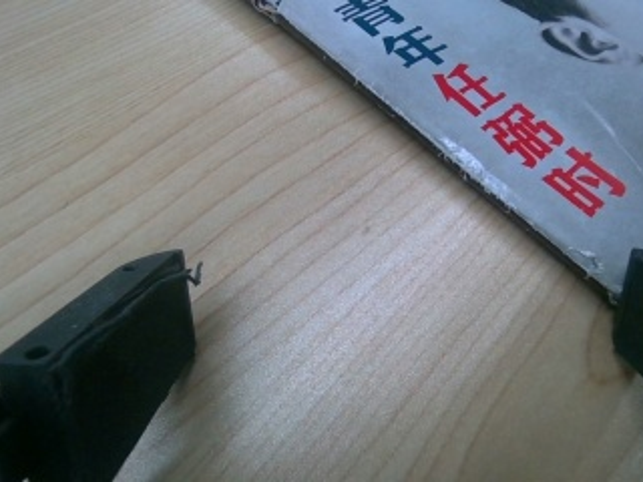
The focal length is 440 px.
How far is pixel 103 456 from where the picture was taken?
2.51 inches

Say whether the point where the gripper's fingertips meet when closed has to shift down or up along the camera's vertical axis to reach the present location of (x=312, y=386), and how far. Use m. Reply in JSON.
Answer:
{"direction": "down", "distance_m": 0.023}

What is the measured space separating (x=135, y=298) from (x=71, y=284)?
0.151ft

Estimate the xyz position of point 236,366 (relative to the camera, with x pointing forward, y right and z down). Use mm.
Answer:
(96, -18, 27)

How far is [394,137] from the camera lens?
120mm

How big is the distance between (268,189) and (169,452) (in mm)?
63

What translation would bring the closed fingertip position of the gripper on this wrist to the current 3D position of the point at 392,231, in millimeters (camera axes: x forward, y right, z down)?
(-5, -1, -10)

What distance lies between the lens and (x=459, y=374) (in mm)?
91

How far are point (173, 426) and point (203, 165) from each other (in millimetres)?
65

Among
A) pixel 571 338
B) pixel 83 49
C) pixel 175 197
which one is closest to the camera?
pixel 571 338

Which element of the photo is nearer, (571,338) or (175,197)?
(571,338)

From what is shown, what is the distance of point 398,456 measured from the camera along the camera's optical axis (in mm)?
86

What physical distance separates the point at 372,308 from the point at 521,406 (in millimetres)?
37

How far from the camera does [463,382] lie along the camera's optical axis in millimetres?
90

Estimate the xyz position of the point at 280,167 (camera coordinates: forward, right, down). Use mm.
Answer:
(118, -11, -20)

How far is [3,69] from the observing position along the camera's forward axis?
14.2 centimetres

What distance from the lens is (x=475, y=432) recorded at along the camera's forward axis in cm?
8.6

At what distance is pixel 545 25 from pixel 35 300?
16.3 centimetres

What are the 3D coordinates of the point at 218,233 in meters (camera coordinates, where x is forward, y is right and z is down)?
(0.110, -0.025, -0.002)

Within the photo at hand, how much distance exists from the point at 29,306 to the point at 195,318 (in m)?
0.04

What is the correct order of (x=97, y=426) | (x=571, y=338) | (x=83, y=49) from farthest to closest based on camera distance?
(x=83, y=49) > (x=571, y=338) > (x=97, y=426)

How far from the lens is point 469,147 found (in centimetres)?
11.3

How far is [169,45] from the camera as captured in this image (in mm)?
142

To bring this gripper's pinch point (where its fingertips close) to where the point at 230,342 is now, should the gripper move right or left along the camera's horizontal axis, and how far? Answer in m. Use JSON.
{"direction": "left", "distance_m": 0.039}

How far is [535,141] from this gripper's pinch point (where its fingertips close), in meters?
0.05

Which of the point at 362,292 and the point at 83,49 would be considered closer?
the point at 362,292

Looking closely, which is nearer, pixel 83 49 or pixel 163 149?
pixel 163 149
